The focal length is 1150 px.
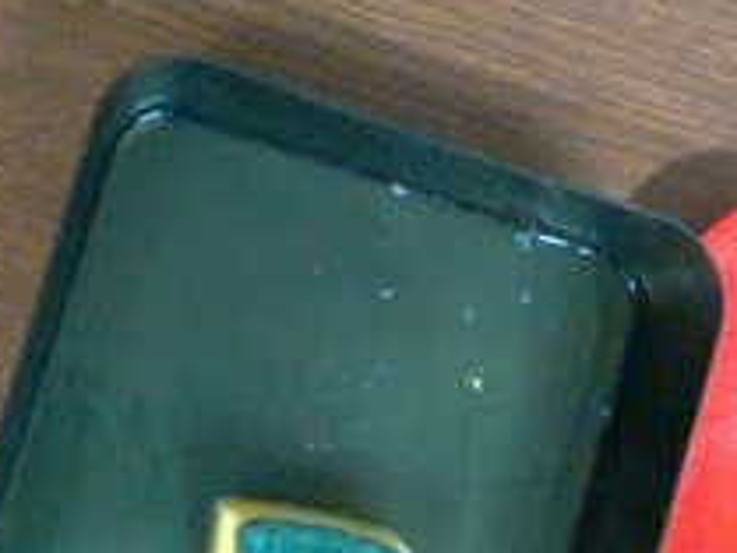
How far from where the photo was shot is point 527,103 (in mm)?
382

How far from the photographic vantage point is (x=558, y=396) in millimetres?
371

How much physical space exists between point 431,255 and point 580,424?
0.07m

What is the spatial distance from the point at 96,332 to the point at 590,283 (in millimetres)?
156

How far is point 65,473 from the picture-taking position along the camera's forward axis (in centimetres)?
32.6

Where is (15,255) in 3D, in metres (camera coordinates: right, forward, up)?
(-0.106, 0.331, 0.006)

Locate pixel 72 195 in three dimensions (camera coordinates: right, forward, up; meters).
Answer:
(-0.085, 0.318, 0.023)

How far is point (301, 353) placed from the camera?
1.147 ft

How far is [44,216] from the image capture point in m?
0.34

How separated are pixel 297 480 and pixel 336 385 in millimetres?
31

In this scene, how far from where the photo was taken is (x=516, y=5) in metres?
0.38

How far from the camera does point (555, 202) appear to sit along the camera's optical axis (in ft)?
1.16

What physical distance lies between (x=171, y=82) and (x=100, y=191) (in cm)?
3.9

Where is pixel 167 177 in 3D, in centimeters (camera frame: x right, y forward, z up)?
(-6.1, 34.2, 3.0)

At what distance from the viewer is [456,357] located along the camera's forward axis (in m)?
0.36

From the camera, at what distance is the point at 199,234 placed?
1.126ft

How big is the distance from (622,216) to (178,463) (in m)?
0.15

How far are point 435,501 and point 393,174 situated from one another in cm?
10.1
